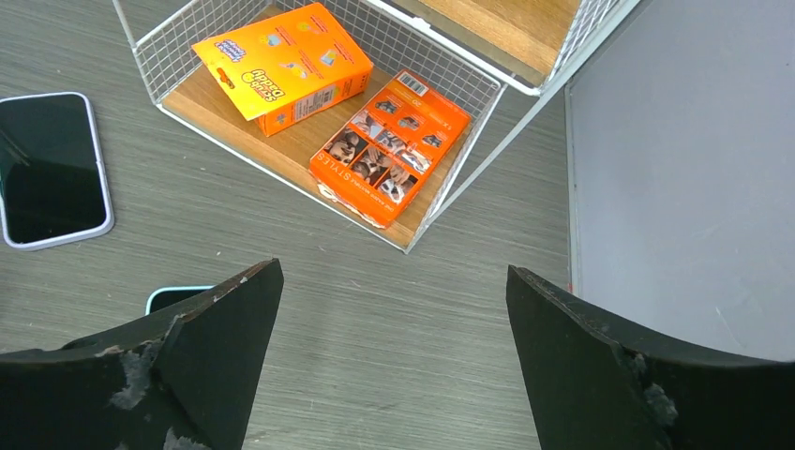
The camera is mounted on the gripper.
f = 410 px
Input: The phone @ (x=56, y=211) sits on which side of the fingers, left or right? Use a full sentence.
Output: Relative to the end effector, the phone @ (x=56, y=211) falls on the left.
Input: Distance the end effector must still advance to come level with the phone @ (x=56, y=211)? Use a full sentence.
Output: Along the gripper's pointing direction, the phone @ (x=56, y=211) lies ahead of the fingertips by 0.146 m.
